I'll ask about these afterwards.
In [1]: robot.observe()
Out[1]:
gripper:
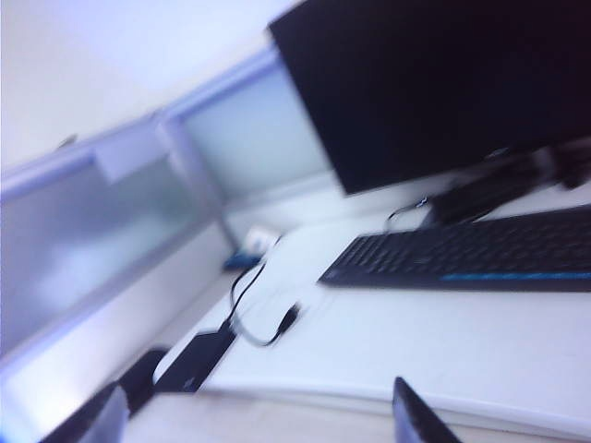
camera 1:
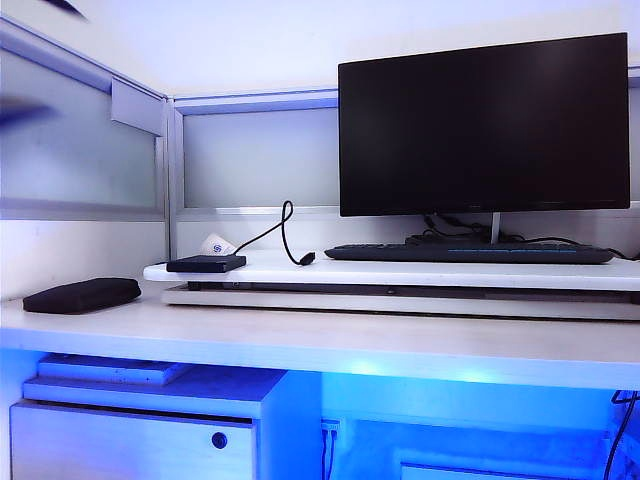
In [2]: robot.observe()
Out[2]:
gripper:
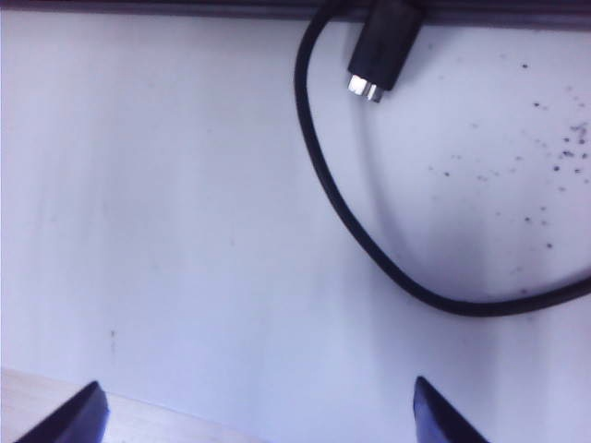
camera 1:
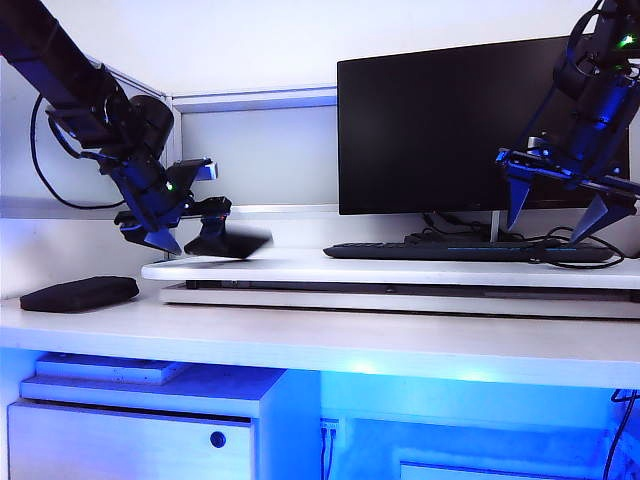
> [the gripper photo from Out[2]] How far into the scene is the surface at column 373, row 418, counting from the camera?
That's 142 mm.
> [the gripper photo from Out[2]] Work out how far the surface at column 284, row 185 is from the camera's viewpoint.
Approximately 156 mm.
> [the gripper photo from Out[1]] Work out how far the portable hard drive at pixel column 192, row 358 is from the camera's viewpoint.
Around 624 mm.
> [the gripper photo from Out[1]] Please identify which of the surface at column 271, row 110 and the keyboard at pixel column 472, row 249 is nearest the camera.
The keyboard at pixel column 472, row 249 is nearer the lens.
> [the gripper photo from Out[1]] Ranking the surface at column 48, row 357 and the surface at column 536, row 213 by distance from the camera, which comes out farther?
Looks like the surface at column 48, row 357.
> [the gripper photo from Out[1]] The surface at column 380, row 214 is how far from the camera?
That's 835 mm.
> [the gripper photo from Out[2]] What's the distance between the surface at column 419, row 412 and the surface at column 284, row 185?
Roughly 90 mm in a straight line.
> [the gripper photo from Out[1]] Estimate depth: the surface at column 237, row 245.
1151 mm, roughly.
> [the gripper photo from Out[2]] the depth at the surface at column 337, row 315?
148 mm from the camera.
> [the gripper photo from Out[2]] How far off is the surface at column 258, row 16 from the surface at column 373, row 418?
I get 150 mm.
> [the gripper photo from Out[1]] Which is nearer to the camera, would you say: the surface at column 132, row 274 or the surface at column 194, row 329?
The surface at column 194, row 329 is the nearer one.
